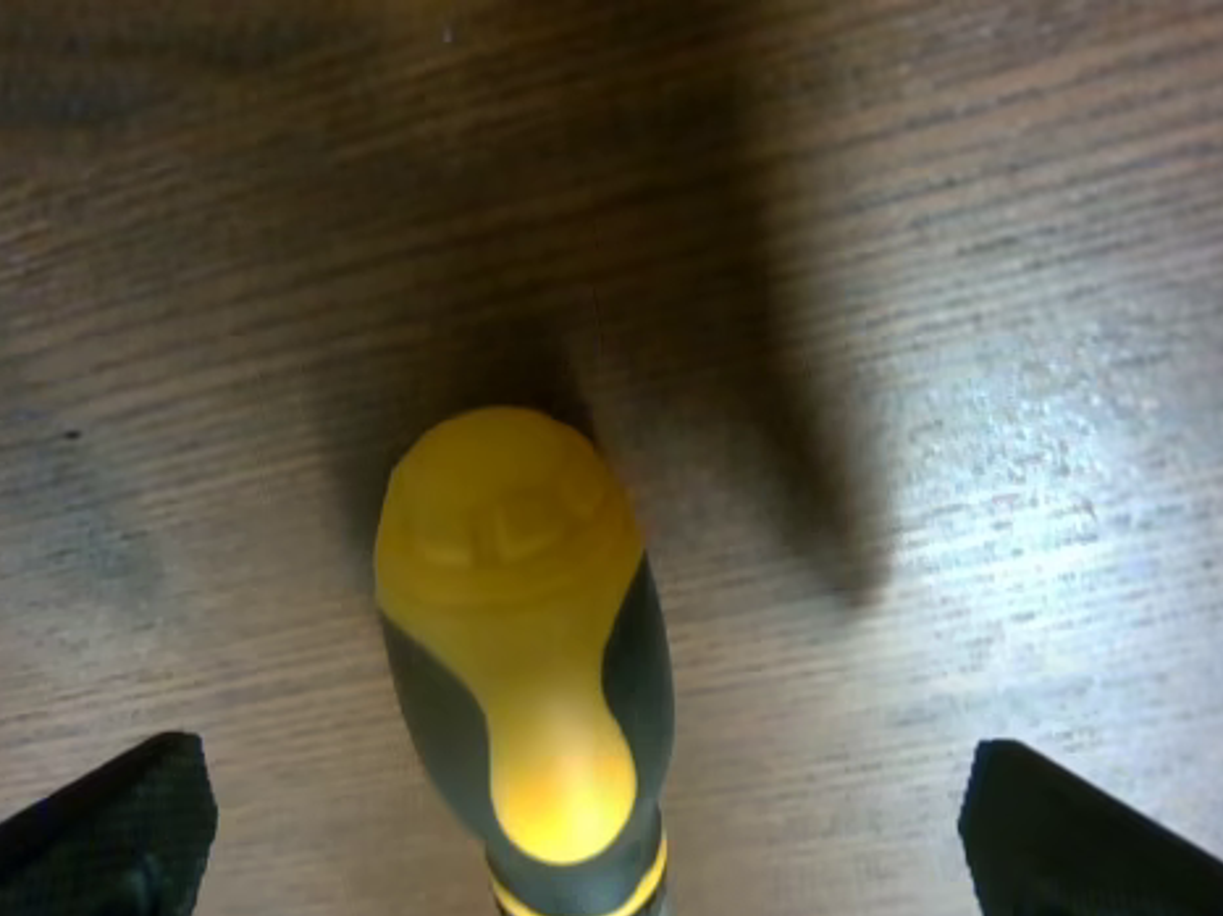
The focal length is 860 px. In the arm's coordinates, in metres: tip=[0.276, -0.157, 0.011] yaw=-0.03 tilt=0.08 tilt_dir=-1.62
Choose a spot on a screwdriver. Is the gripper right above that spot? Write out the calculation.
Screwdriver: at (510, 604)
Going straight down, the gripper lands at: (583, 782)
Error right in the image ≈ -0.007 m
Error up in the image ≈ 0.028 m
Image right, in the arm's axes = (cos(yaw), sin(yaw)) = (cos(-0.03), sin(-0.03)) = (1.000, -0.030)
Image up, in the arm's axes = (-sin(yaw), cos(yaw)) = (0.030, 1.000)
Move = error right · image right + error up · image up = -0.007 · (1.000, -0.030) + 0.028 · (0.030, 1.000) = (-0.006, 0.028) m
Goal = tip + move = (0.276, -0.157) + (-0.006, 0.028) = (0.270, -0.129) m
Length of the move = √((-0.006)² + 0.028²) = 0.029 m
Lined up (within 0.02 m)? 0.029 ≥ 0.02, so no
